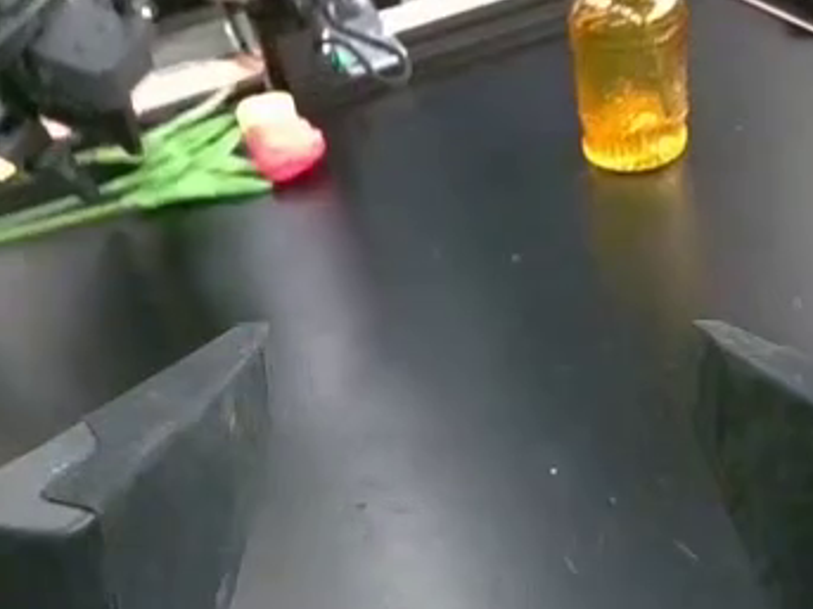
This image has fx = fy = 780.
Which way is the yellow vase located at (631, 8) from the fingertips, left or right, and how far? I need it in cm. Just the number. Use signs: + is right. 10.1
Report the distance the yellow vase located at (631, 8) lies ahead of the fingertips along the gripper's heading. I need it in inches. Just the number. 13.2
